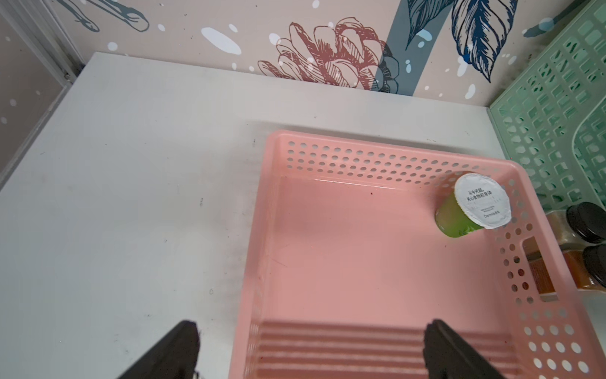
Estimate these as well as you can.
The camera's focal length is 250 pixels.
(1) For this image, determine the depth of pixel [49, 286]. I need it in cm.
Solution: around 28.2 centimetres
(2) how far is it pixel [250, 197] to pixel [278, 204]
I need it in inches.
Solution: around 1.6 inches
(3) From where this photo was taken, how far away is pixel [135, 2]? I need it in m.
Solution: around 0.391 metres
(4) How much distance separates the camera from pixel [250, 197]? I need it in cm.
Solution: around 35.3 centimetres
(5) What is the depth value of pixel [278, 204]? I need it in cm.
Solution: around 34.7 centimetres
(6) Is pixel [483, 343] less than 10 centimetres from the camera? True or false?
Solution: false
